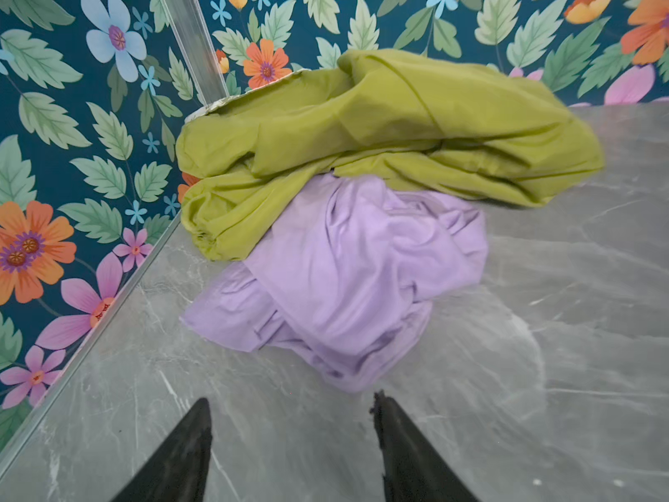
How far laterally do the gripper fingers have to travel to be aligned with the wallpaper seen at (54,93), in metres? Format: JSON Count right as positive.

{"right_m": -0.262}

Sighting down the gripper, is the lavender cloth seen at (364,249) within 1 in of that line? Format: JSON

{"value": false}

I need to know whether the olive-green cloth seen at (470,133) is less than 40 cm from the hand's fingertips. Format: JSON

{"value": true}

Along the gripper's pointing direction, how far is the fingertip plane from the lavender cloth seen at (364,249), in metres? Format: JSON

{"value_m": 0.130}

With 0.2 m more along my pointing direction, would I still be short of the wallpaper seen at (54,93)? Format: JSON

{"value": true}

